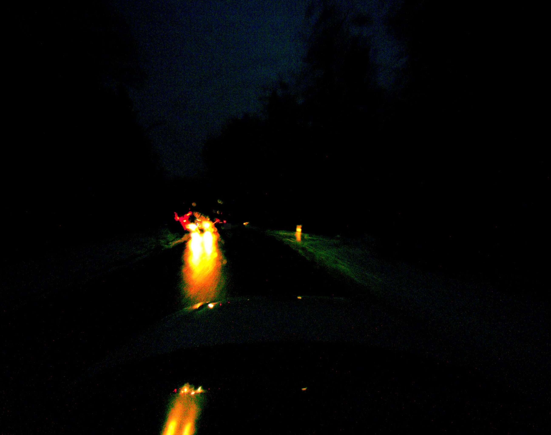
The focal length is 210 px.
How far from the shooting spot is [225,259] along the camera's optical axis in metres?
7.83

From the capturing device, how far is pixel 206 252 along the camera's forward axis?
10032 mm

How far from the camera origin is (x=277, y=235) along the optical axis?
16.2 m

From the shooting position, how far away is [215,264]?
712cm

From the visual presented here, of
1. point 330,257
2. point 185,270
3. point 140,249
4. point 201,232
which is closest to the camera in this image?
point 185,270

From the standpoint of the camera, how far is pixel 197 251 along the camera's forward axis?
1045 centimetres

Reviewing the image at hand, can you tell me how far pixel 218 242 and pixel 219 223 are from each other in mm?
15552

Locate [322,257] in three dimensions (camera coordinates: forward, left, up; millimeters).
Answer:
(7712, -1601, -1505)

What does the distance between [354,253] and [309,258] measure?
4.32m

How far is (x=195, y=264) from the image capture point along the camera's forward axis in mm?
7350

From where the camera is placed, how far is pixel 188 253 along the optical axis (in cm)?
1002

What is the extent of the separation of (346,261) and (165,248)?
9.23 meters

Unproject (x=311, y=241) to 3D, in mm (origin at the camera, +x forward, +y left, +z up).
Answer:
(13169, -2059, -1609)

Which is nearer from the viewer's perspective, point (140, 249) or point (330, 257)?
point (330, 257)

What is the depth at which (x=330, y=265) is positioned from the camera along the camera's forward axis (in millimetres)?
6452

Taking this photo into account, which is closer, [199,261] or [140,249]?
[199,261]

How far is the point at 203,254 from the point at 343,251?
267 inches

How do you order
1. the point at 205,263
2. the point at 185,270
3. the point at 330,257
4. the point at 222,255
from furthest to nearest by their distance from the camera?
the point at 222,255 > the point at 330,257 > the point at 205,263 > the point at 185,270

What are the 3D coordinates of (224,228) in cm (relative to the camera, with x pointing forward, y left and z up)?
(2882, 762, -172)

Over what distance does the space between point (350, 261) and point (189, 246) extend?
9.31m

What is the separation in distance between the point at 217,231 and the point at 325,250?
2188 centimetres

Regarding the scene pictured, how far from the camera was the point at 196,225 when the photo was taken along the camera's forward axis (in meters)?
26.1
